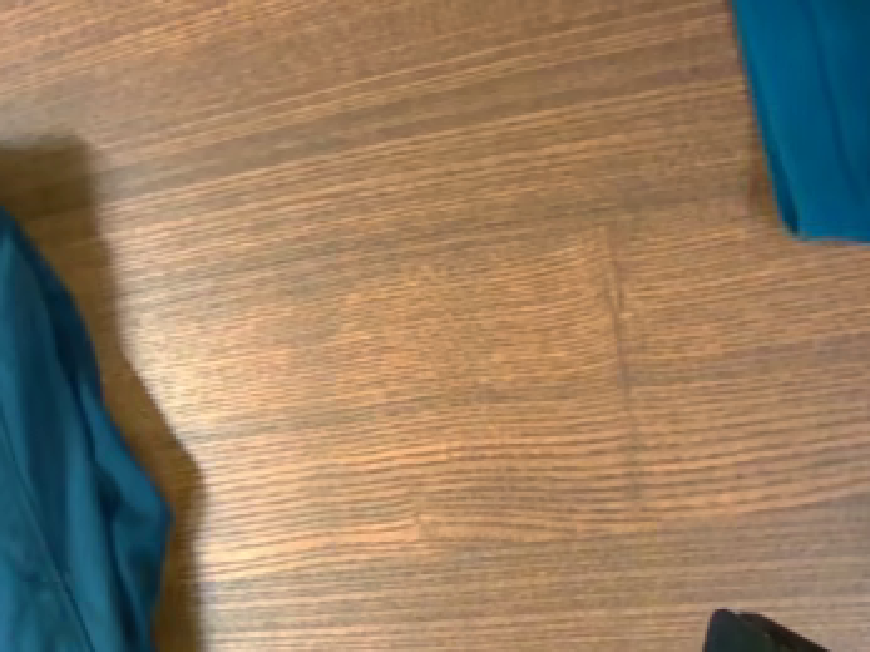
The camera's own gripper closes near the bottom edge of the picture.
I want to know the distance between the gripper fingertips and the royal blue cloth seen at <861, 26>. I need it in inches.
10.6 in away.

